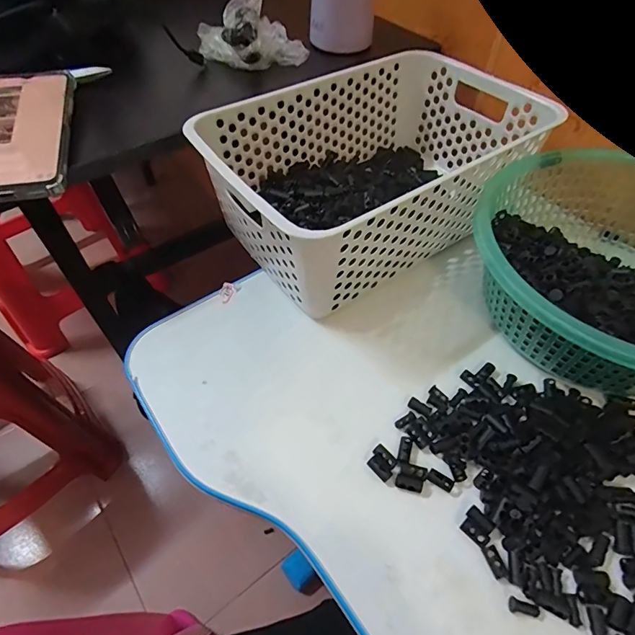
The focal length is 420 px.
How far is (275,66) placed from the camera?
48.5 centimetres

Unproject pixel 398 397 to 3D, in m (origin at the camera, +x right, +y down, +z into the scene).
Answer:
(0.064, 0.063, 0.328)

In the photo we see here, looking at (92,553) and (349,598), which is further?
(92,553)

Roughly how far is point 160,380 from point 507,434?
0.875ft

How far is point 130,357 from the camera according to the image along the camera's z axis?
0.347 meters

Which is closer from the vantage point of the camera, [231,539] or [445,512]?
[445,512]

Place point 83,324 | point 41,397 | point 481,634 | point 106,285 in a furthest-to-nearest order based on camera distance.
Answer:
point 83,324
point 41,397
point 106,285
point 481,634

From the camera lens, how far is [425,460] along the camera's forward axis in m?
0.299

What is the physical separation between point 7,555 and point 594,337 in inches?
40.01

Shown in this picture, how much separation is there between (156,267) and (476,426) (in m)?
0.494

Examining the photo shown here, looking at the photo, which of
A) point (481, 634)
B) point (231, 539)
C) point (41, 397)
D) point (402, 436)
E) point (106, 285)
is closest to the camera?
point (481, 634)

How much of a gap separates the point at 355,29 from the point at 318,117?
14.0cm

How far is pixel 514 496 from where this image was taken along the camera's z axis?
27.1 cm

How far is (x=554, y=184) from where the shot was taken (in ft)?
1.342

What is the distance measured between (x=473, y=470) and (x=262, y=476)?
0.150 metres

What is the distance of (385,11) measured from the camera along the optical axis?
20.91 inches

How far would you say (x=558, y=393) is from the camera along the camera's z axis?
0.331 metres

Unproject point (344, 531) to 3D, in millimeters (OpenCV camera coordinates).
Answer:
(18, 142, 277)

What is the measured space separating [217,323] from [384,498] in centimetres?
20.2

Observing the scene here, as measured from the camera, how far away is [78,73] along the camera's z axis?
16.86 inches

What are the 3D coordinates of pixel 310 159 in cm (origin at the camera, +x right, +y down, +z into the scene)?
(-0.8, -18.2, 48.5)

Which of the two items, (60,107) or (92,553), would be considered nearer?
(60,107)

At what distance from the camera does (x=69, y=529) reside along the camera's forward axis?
849 mm
